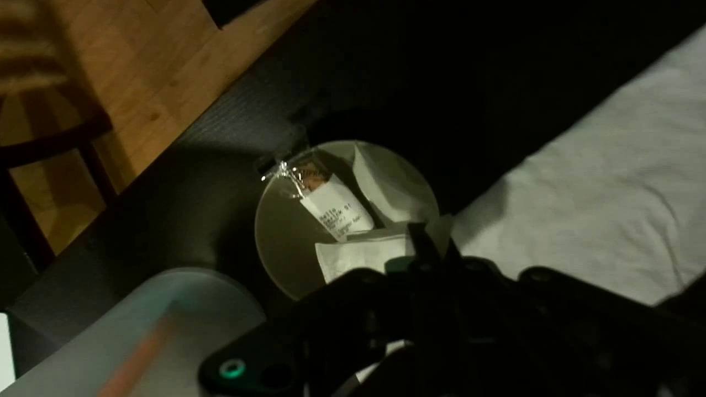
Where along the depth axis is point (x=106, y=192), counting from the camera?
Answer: 1.087 m
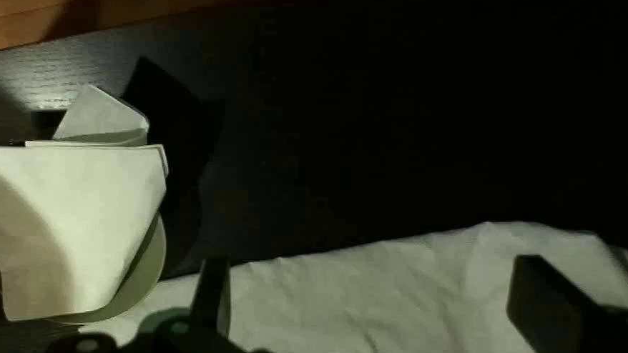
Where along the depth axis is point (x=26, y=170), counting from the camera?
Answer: 0.401 m
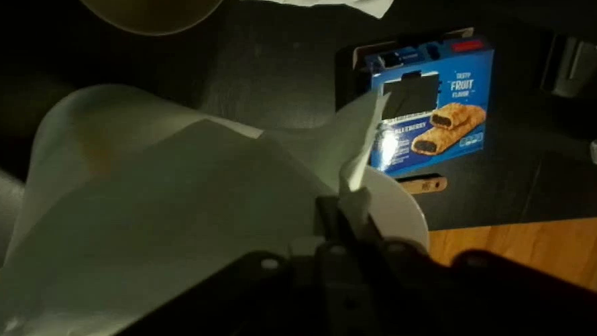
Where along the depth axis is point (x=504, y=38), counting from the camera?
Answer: 0.746 m
